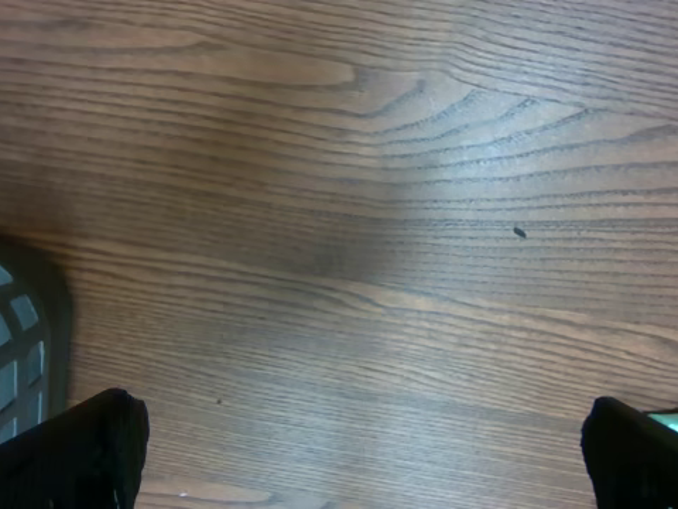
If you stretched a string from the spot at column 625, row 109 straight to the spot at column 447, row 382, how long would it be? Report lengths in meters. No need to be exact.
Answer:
Approximately 0.19 meters.
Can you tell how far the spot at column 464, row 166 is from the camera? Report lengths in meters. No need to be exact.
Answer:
Roughly 0.26 meters.
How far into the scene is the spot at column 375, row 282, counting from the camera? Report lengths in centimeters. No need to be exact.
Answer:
The camera is 28 centimeters from the spot at column 375, row 282.
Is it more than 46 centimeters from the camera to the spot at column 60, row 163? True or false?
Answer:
false
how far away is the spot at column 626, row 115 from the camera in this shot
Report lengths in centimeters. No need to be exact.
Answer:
About 25 centimeters.
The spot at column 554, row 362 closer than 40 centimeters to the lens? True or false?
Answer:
true
